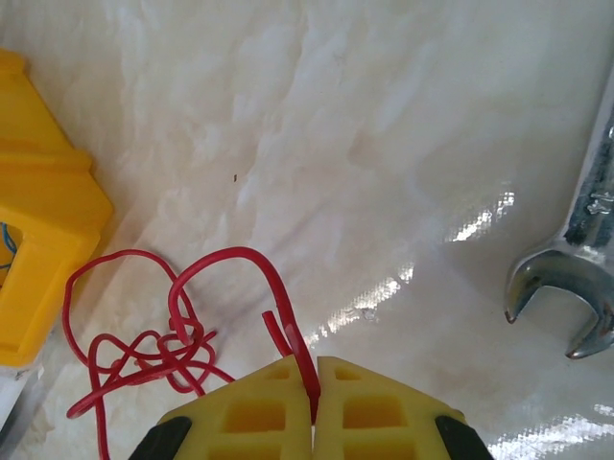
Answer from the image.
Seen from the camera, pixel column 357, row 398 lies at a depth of 2.8 inches.
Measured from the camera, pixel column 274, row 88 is 5.7 inches away.
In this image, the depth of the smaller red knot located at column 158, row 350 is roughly 7.4 inches.
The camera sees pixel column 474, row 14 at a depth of 4.2 inches.
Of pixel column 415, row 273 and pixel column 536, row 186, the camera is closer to pixel column 536, row 186.
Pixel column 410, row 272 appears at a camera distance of 4.9 inches.
